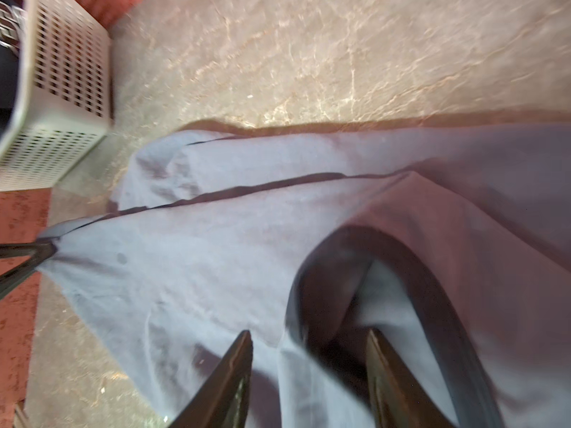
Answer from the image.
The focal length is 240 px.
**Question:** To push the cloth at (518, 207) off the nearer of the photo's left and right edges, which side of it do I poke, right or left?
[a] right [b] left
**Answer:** [b] left

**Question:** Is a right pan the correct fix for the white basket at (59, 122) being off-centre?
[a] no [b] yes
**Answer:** [a] no

